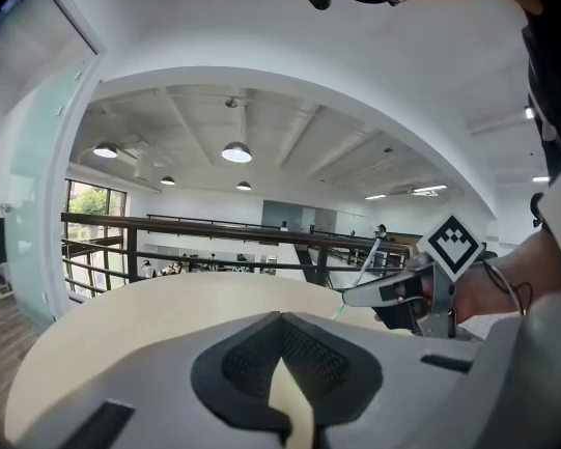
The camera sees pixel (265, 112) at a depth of 339.2 centimeters.
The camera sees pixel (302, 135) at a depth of 422.4 centimeters.
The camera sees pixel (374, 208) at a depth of 729.2 centimeters.
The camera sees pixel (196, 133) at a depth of 383.6 centimeters.
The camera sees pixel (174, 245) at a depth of 612.0 centimeters.
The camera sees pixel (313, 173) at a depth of 634.0 centimeters.
